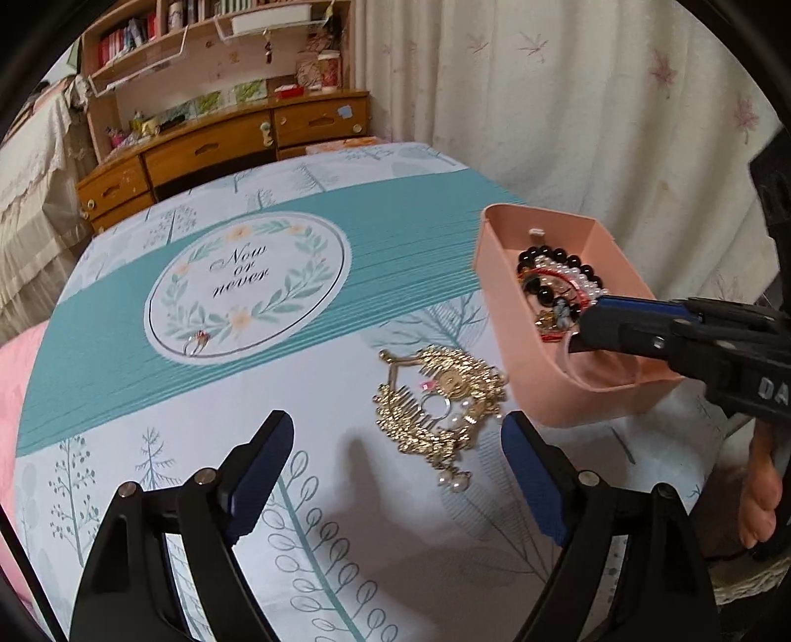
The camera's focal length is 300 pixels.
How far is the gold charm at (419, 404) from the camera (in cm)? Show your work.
Real size ~ 6.1 cm
Edges: (379, 387), (478, 429)
Size in pixels = sqrt((478 - 379)**2 + (429 - 387)**2) = 108 px
Depth = focal length * real size / size in pixels = 300 * 6.1 / 108 = 16.9 cm
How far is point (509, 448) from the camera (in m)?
0.100
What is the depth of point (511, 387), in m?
0.174
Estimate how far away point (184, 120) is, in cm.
90.8
